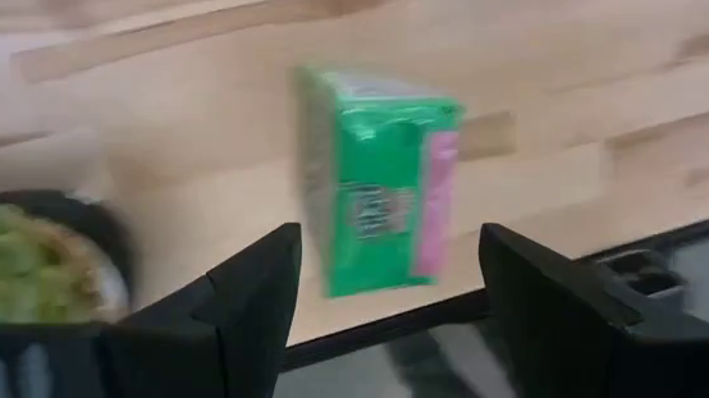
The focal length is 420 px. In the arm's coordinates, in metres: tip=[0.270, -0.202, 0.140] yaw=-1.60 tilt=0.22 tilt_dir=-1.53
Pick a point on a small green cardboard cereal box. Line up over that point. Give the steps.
Small green cardboard cereal box: at (375, 181)
Where the gripper would land: (367, 197)
Offset right in the image ≈ 0.003 m
Offset up in the image ≈ 0.005 m
Image right, in the arm's axes = (cos(yaw), sin(yaw)) = (cos(-1.60), sin(-1.60)) = (-0.029, -1.000)
Image up, in the arm's axes = (-sin(yaw), cos(yaw)) = (1.000, -0.029)
Move = offset right × image right + offset up × image up = 0.003 × (-0.029, -1.000) + 0.005 × (1.000, -0.029) = (0.005, -0.003) m
New position = tip + move = (0.270, -0.202) + (0.005, -0.003) = (0.275, -0.205) m
Length of the move = √(0.005² + (-0.003)²) = 0.006 m
Lined up before the move (within 0.02 m)? 0.006 < 0.02, so yes
